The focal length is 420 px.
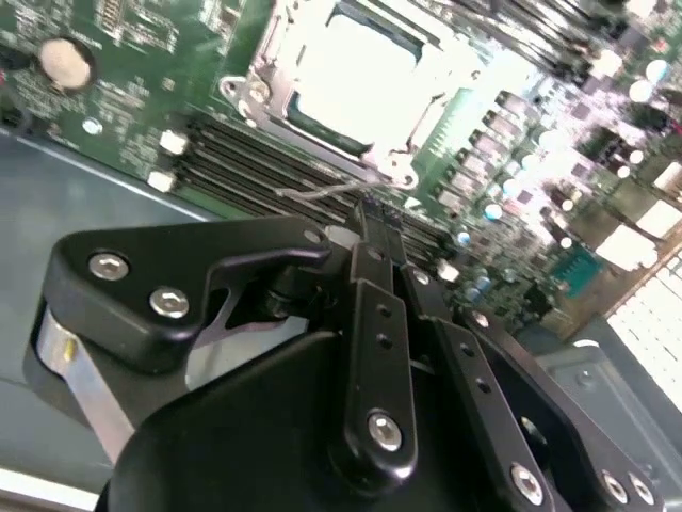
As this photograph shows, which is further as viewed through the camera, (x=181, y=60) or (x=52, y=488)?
(x=181, y=60)

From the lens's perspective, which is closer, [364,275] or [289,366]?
[289,366]

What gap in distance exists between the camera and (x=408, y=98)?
0.19 meters

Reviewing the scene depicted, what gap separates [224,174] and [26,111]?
0.09m

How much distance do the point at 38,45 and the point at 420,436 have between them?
217 mm

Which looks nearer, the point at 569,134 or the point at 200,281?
the point at 200,281

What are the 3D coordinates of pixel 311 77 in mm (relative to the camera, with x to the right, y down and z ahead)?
(-12, -75, 180)

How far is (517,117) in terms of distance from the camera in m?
0.19

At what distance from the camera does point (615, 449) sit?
87 mm

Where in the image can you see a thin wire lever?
(321, 192)

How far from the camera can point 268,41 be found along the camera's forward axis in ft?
0.57

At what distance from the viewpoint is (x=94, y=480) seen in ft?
0.31

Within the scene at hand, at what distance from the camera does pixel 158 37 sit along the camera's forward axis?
0.587 ft

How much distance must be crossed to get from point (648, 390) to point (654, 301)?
42mm

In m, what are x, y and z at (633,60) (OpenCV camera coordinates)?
(0.128, -0.084, 0.182)

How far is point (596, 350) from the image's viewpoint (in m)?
0.20

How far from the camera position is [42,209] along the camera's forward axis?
0.17 meters
